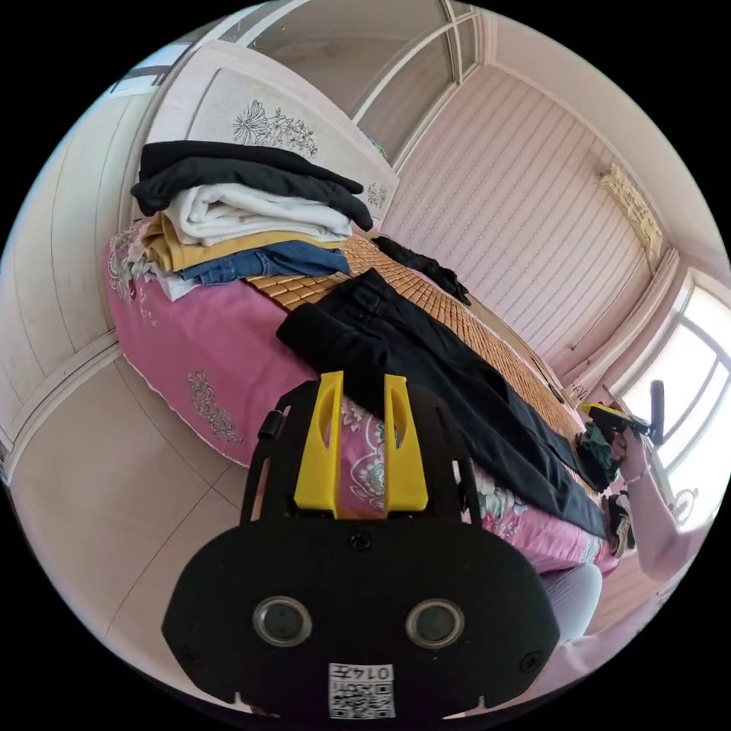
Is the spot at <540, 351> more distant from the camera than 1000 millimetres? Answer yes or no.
yes

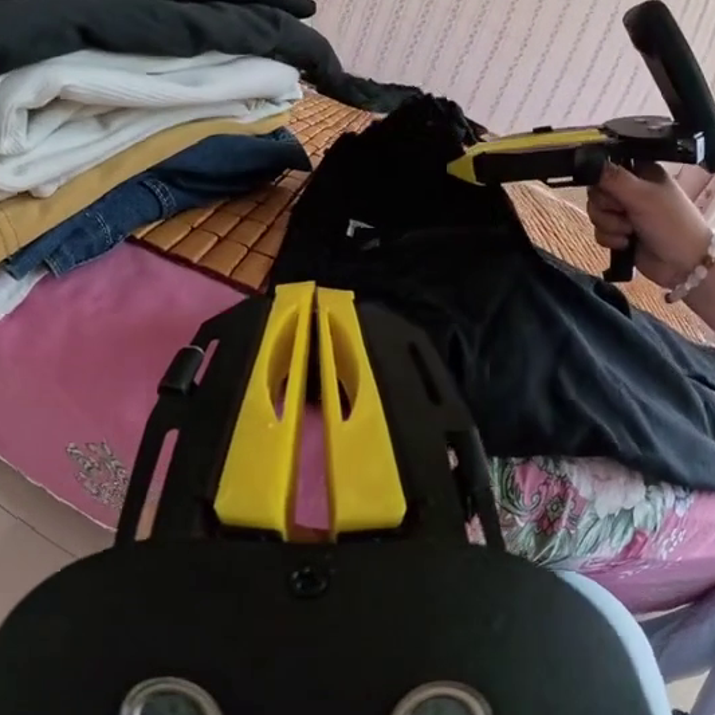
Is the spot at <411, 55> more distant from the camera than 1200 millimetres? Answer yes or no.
yes

